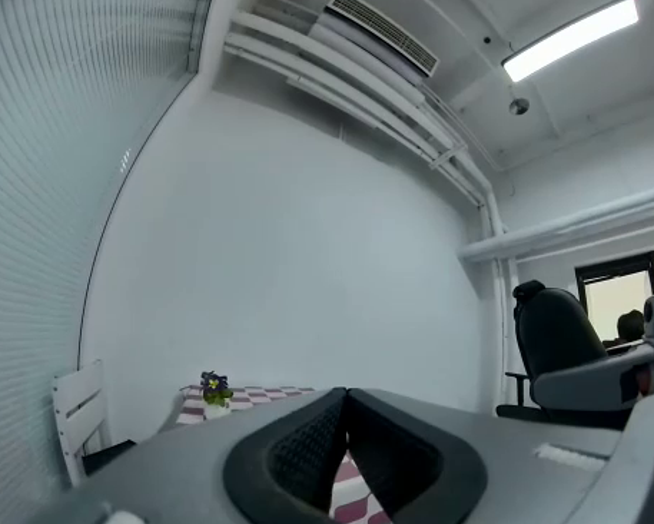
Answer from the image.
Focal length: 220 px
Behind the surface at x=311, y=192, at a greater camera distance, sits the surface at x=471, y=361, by 45 centimetres.
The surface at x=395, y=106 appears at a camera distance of 149 centimetres.
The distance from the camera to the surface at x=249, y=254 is 114 centimetres.
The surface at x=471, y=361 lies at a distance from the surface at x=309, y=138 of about 265 centimetres.
